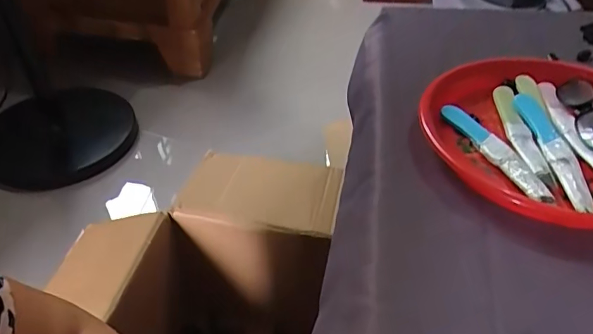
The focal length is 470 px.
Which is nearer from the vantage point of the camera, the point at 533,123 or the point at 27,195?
the point at 533,123

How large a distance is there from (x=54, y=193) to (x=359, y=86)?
0.873 metres

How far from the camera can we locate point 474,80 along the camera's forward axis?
1.778 ft

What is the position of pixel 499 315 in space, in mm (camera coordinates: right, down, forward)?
(144, 105, 337)

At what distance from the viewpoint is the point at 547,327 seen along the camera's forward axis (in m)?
0.332

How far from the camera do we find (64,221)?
3.661 ft

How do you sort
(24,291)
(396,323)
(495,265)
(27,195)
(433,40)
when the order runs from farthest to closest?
(27,195), (433,40), (495,265), (396,323), (24,291)

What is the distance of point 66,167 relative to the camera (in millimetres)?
1285

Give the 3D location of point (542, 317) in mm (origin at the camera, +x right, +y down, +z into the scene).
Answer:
(174, 107, 338)

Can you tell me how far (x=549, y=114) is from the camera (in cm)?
50.7

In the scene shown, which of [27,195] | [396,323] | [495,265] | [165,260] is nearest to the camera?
[396,323]

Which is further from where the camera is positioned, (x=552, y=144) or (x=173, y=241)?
(x=173, y=241)

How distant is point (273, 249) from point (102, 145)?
755mm

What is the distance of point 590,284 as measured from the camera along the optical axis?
0.359 meters

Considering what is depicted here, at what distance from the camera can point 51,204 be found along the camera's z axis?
1.137 m

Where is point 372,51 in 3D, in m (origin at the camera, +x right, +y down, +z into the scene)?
(0.108, -0.165, 0.673)

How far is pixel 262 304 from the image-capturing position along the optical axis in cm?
80.9

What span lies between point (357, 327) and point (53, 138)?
1151mm

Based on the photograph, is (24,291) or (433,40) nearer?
(24,291)

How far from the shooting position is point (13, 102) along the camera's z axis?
121.8cm

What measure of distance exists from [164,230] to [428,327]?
0.521 m

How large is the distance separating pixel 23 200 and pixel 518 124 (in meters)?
1.131

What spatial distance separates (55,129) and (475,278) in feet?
3.847
